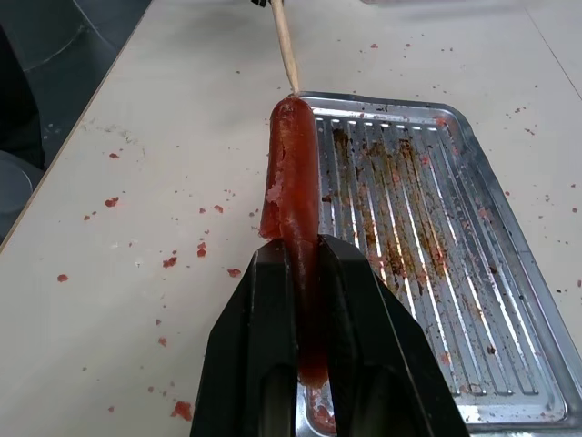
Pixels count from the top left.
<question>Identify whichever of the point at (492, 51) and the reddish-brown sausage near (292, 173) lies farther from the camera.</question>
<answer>the point at (492, 51)</answer>
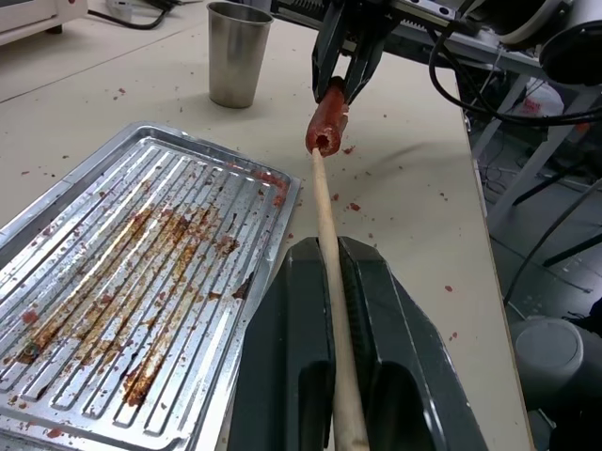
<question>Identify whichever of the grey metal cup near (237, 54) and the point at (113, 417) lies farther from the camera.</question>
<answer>the grey metal cup near (237, 54)</answer>
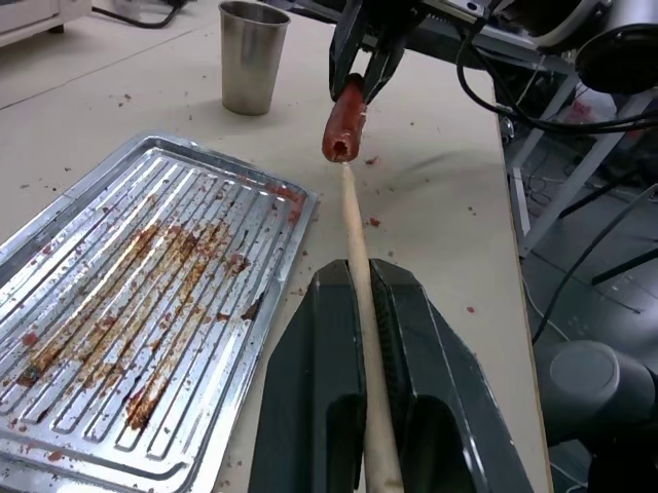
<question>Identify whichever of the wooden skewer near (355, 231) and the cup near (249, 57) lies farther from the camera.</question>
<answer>the cup</answer>
